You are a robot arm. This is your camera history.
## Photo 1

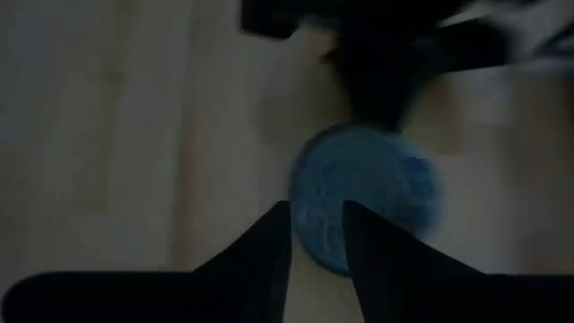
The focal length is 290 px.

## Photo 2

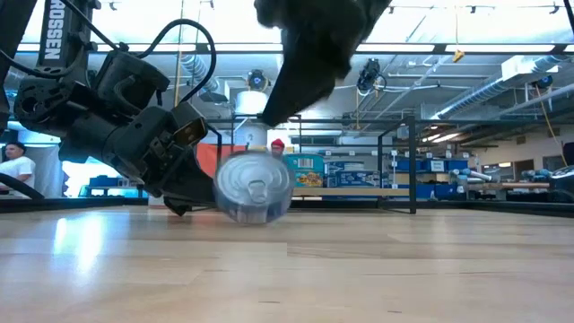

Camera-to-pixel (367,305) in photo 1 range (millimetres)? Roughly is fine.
81 mm
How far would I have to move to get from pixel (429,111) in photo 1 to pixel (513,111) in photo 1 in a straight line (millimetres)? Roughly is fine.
74 mm
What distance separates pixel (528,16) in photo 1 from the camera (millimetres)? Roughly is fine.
271 mm
